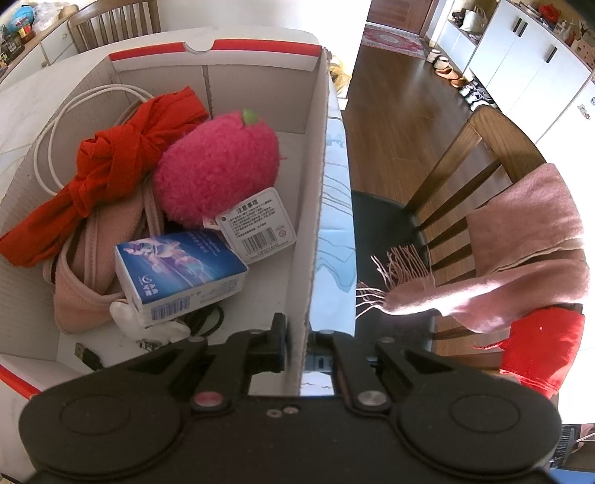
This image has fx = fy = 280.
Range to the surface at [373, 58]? about 66.7 inches
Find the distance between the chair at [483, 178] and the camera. about 16.2 inches
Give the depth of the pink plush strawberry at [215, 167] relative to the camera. about 6.1 inches
